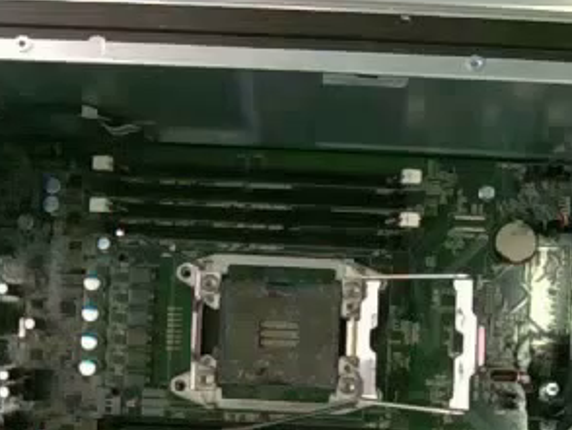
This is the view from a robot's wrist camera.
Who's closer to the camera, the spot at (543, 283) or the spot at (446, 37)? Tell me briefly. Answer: Looks like the spot at (446, 37).
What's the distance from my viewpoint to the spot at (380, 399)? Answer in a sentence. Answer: It's about 37.2 centimetres away.
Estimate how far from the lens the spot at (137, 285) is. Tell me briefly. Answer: Somewhere near 38.4 centimetres.
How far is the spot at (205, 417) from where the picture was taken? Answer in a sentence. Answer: It's 37.2 centimetres away.
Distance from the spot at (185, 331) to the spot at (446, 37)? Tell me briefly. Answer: Just about 20.2 centimetres.
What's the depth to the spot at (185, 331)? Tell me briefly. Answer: Estimated at 37.9 centimetres.
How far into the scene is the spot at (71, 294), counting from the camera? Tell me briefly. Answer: Roughly 38.4 centimetres.
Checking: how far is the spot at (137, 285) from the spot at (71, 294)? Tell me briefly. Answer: roughly 3.4 centimetres
